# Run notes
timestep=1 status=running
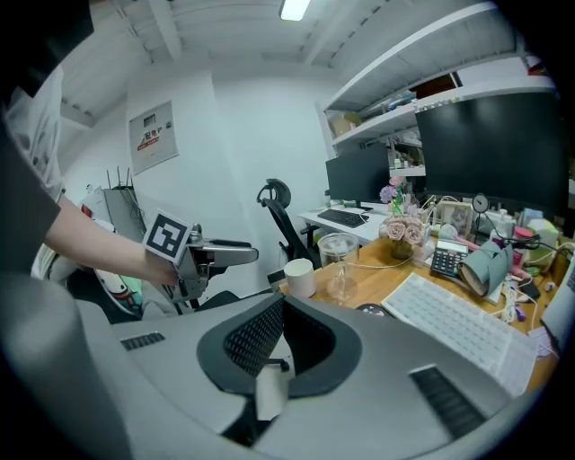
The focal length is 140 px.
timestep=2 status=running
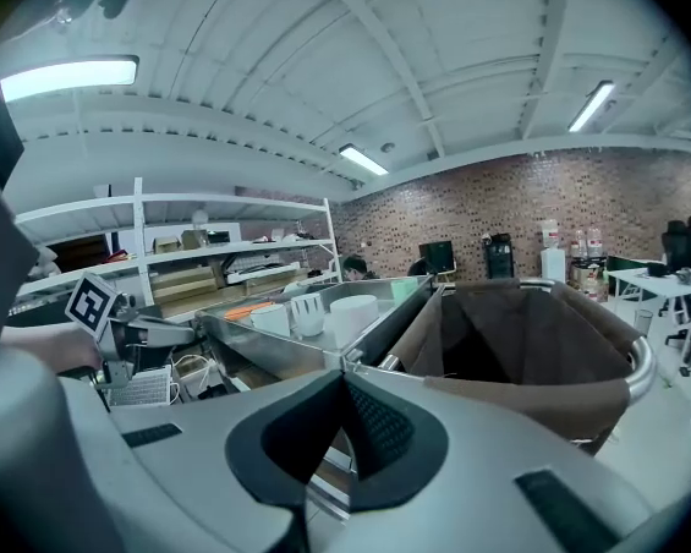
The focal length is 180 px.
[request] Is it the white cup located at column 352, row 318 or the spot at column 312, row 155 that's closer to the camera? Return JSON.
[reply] {"estimate": "white cup located at column 352, row 318"}
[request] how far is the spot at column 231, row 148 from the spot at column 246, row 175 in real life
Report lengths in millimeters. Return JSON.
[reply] {"estimate_mm": 392}
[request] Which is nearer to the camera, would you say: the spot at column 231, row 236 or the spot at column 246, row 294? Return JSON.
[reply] {"estimate": "spot at column 246, row 294"}
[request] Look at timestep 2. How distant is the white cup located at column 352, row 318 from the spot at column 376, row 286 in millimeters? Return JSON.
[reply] {"estimate_mm": 366}
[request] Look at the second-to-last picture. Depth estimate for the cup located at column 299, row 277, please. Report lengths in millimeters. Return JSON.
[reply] {"estimate_mm": 335}
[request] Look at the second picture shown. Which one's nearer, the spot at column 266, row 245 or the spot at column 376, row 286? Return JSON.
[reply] {"estimate": "spot at column 376, row 286"}
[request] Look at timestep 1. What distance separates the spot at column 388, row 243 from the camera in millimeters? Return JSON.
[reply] {"estimate_mm": 494}
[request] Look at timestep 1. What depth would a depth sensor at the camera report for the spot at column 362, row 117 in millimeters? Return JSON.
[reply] {"estimate_mm": 1260}
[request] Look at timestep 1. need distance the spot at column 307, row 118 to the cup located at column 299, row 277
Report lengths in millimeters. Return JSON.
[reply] {"estimate_mm": 1639}
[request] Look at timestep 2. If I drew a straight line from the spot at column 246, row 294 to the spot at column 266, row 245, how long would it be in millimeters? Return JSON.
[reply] {"estimate_mm": 458}
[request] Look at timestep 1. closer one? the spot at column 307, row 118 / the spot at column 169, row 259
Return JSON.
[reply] {"estimate": "spot at column 169, row 259"}
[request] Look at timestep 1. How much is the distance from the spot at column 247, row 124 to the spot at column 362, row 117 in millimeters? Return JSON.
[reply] {"estimate_mm": 1387}
